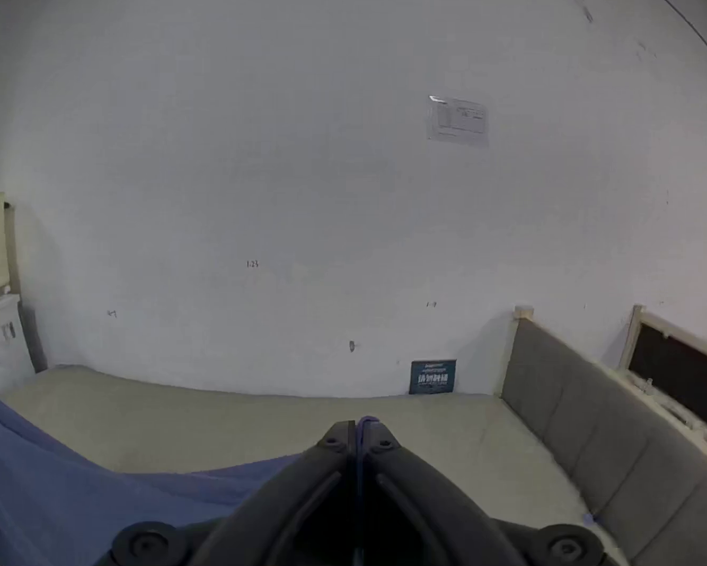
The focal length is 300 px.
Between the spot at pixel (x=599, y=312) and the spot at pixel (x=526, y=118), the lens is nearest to the spot at pixel (x=526, y=118).
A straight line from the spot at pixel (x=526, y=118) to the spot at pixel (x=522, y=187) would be 266 mm long.
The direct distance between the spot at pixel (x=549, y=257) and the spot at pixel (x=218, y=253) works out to 1193 mm.
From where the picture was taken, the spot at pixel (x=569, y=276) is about 1006 mm away.
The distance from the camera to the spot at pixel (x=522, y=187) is 929 mm.
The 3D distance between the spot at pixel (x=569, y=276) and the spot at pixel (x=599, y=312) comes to 295 mm.
